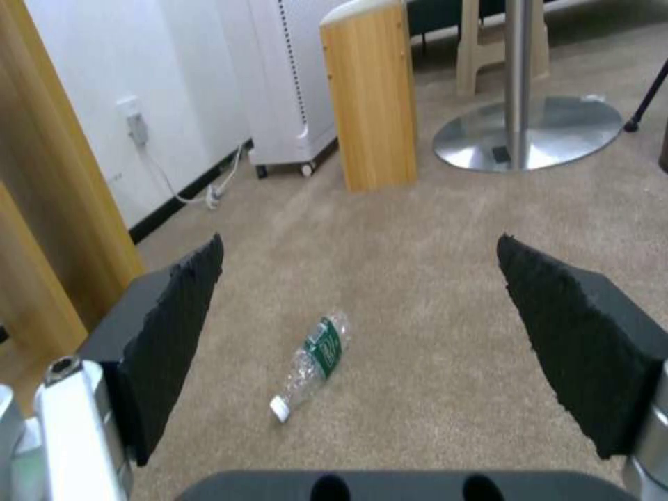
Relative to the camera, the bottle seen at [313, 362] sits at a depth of 57cm.
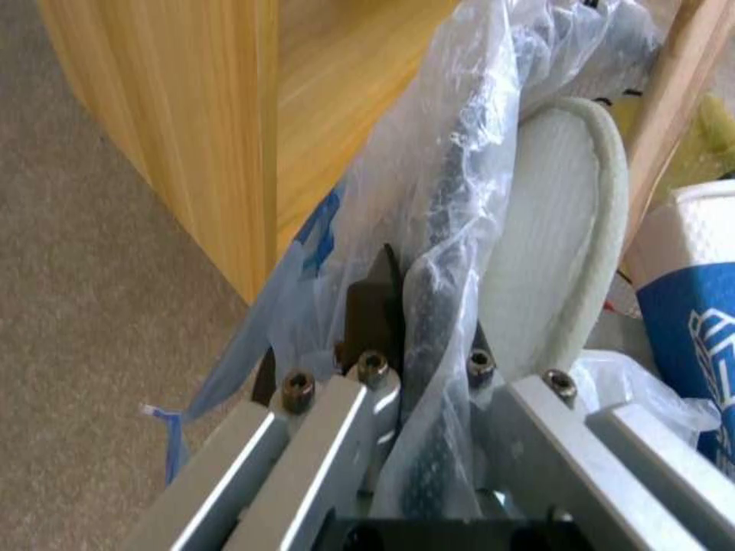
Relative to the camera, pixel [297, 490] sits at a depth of 7cm.
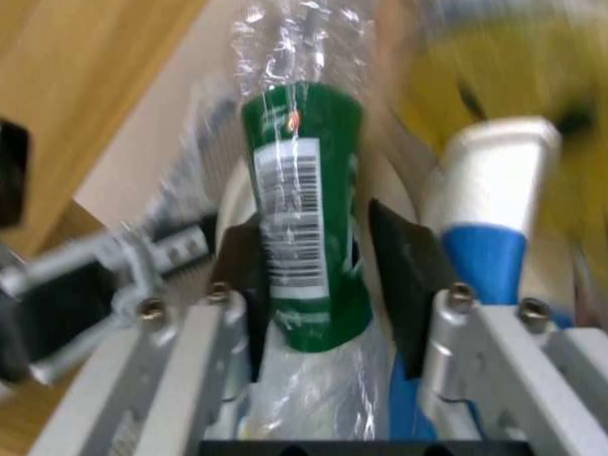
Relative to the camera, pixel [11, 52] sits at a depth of 22cm.
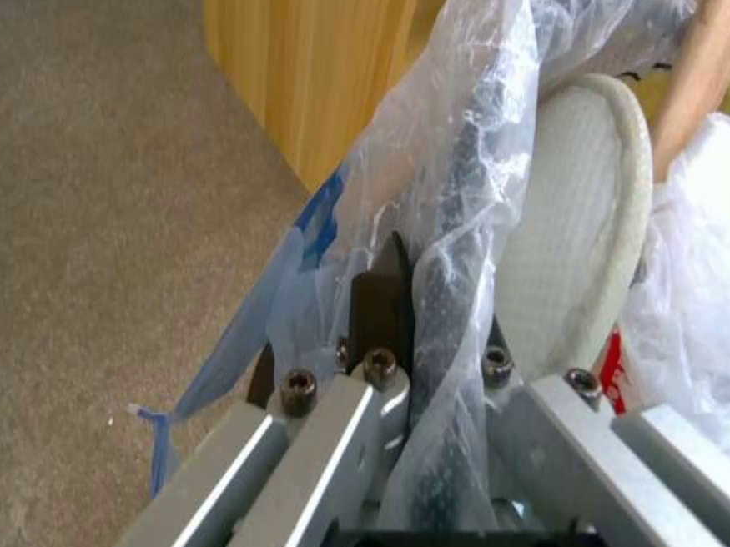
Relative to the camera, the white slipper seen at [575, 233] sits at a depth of 13cm.
